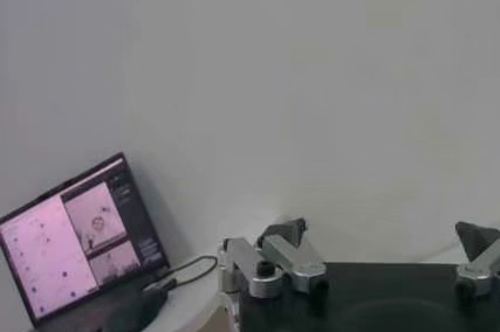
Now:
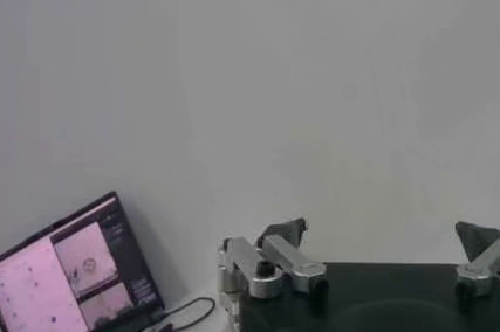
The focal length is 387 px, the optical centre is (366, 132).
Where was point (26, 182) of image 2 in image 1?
[37, 142]
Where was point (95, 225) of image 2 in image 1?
[103, 185]
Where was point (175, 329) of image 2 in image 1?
[178, 283]
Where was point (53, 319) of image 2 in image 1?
[64, 274]
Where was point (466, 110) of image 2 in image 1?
[471, 79]
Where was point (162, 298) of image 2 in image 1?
[167, 257]
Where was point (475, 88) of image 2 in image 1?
[481, 57]
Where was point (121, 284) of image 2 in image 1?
[128, 243]
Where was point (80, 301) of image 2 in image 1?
[89, 257]
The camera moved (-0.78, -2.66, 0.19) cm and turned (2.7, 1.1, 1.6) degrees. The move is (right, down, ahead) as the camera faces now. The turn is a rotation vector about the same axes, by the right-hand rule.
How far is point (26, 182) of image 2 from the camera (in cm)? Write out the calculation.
Match in image 1: (37, 142)
Lens distortion: too large to triangulate
Depth by eye ≈ 81.9 cm
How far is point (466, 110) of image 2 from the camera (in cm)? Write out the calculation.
Match in image 1: (471, 79)
Lens distortion: small
With the camera's turn undone = (471, 79) rotated by (-2.7, -1.1, -1.6) degrees = (461, 95)
Parallax in y = 95 − 110 = -15 px
Pixels from centre = 95 − 132 = -37 px
Depth = (focal length × move down − pixels from centre × move ahead) ÷ parallax = (387 × (-2.66) − (-37) × 0.19) ÷ (-15) = (-1029.42 − (-7.03)) ÷ (-15) = -1022.39 ÷ (-15) = 68.2 cm
